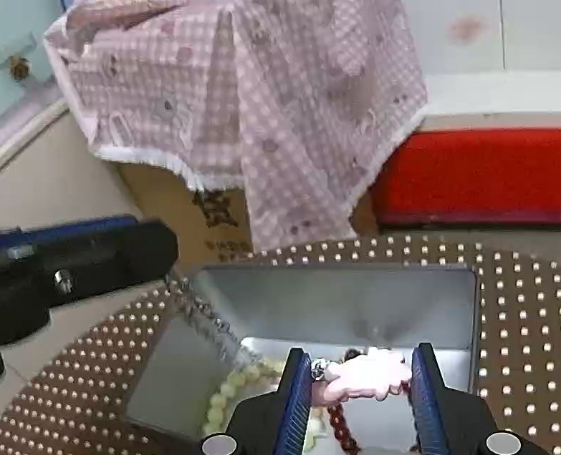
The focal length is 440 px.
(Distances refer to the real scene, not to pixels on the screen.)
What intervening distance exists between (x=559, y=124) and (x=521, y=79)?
25.5 cm

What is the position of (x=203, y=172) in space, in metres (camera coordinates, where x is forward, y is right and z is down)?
(0.772, -0.136, -0.096)

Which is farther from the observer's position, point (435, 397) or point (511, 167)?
point (511, 167)

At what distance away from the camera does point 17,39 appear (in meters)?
0.800

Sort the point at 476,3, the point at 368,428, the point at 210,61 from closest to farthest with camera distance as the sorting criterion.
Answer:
the point at 368,428 → the point at 210,61 → the point at 476,3

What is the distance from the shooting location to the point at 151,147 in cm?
84.5

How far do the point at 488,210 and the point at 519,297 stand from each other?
1007mm

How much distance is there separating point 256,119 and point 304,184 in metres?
0.141

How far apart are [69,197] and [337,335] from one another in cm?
81.7

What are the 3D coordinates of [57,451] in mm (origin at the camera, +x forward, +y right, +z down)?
(251, -161, 147)

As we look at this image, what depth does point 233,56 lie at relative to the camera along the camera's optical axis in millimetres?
654

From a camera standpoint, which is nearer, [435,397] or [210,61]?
[435,397]

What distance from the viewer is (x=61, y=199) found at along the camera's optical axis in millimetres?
862

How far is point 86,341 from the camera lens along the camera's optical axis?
0.327 metres

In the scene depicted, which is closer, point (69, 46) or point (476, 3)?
point (69, 46)

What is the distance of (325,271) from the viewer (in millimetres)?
203

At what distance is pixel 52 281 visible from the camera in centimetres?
9.5

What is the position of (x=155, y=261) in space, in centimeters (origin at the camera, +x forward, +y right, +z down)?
(12.7, -3.7, 0.9)

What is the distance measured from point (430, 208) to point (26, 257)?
121.0 centimetres

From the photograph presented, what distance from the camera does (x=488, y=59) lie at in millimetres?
1199

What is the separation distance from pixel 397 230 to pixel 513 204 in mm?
370

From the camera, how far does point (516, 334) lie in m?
0.210

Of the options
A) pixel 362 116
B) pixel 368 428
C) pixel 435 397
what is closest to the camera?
pixel 435 397
